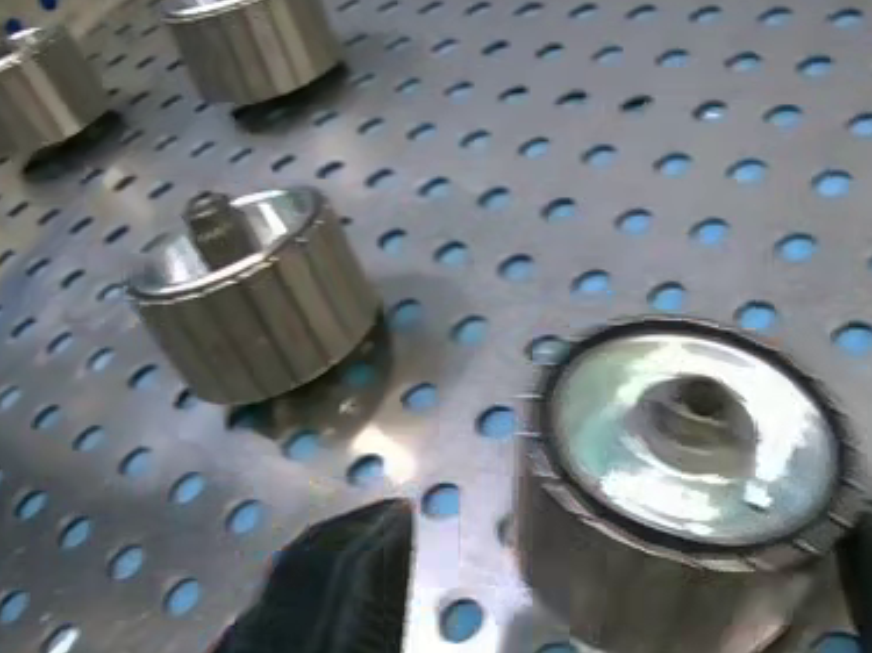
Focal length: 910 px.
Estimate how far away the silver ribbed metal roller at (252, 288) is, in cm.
16.9
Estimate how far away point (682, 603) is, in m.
0.101
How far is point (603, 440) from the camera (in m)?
0.107
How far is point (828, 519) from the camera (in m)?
0.099
